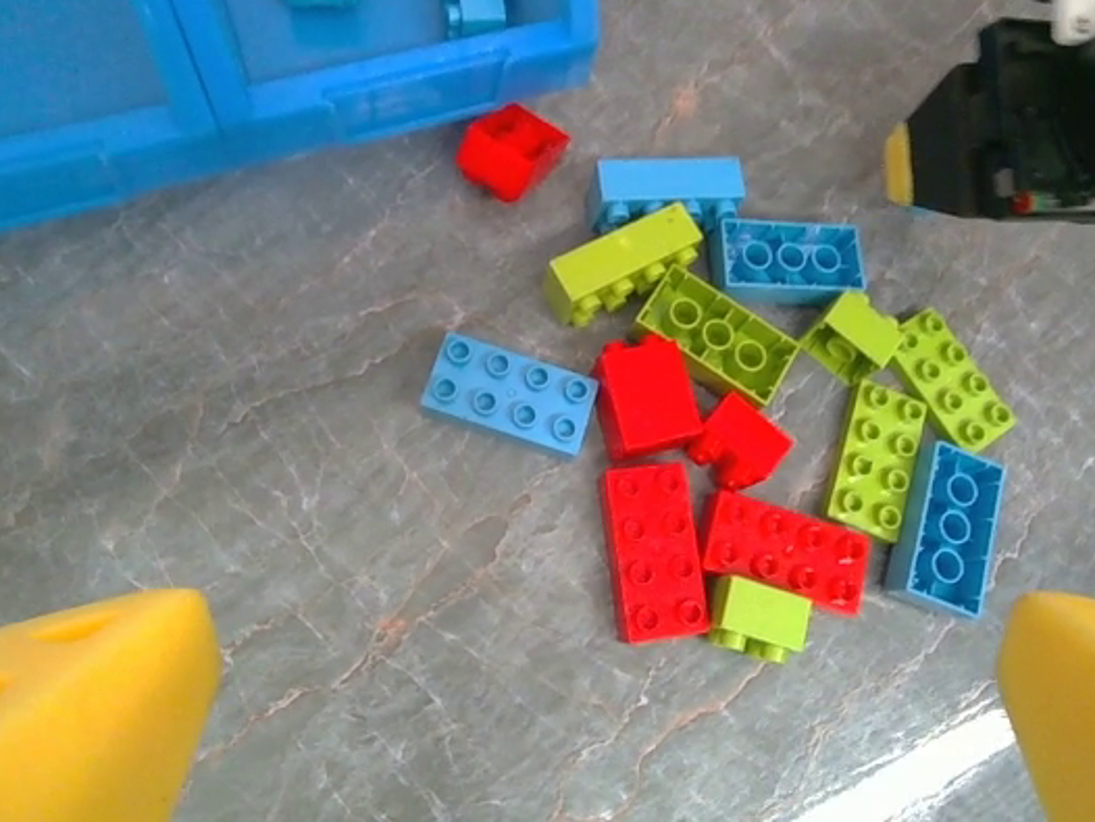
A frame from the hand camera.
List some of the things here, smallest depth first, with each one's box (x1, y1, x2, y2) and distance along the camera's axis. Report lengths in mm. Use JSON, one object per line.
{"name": "green toy brick", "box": [708, 576, 812, 664], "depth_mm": 293}
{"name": "red toy brick", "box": [602, 462, 710, 643], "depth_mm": 303}
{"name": "red toy brick", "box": [593, 335, 702, 462], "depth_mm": 314}
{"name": "red toy brick", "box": [687, 393, 793, 491], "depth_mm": 315}
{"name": "red toy brick", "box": [702, 491, 870, 616], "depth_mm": 317}
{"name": "blue toy brick", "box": [421, 333, 597, 458], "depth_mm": 318}
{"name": "green toy brick", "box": [543, 204, 702, 327], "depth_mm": 329}
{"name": "blue toy brick", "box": [885, 441, 1005, 618], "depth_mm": 329}
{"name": "red toy brick", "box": [458, 104, 570, 202], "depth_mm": 336}
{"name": "green toy brick", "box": [799, 291, 901, 385], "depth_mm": 337}
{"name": "green toy brick", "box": [635, 266, 797, 408], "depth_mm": 337}
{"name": "green toy brick", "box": [824, 381, 926, 543], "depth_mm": 340}
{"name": "blue toy brick", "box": [587, 156, 745, 233], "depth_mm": 351}
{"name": "green toy brick", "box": [893, 310, 1016, 452], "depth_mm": 360}
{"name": "blue toy brick", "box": [710, 219, 866, 306], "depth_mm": 364}

